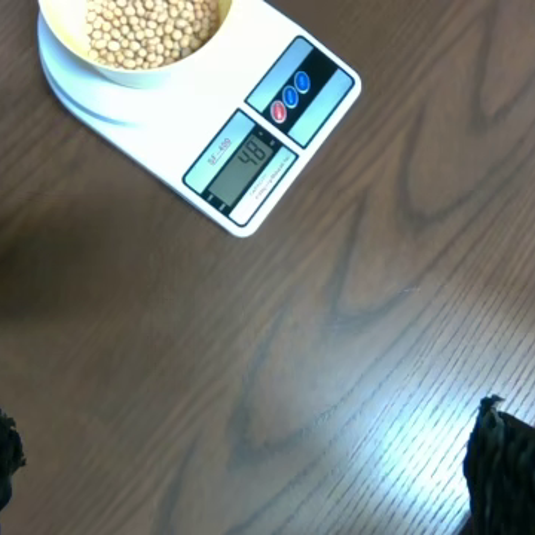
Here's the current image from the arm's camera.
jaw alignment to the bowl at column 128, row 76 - 7 cm left, 5 cm up
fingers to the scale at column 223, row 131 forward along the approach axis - 28 cm
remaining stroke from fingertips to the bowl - 24 cm
